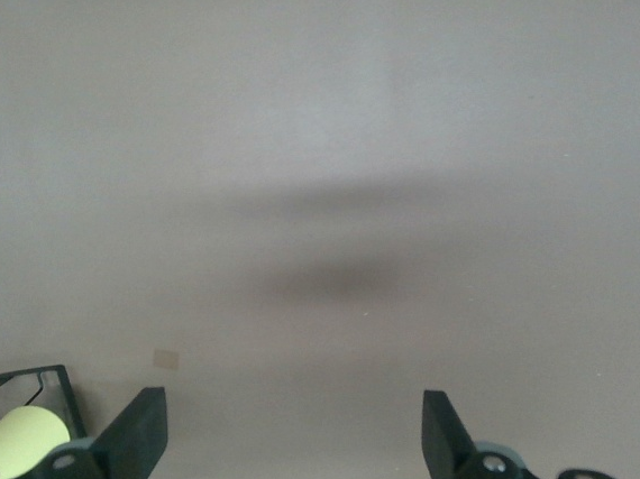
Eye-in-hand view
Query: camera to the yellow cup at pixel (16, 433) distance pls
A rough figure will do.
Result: 413 millimeters
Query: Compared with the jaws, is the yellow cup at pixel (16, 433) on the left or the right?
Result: Left
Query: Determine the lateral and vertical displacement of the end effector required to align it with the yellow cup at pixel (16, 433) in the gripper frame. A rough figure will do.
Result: 287 millimeters left and 153 millimeters down
